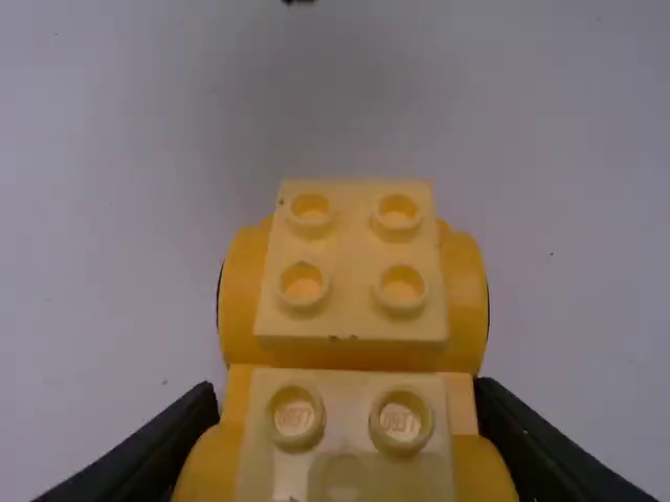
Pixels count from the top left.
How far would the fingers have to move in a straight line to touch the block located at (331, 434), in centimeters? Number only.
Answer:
3.6
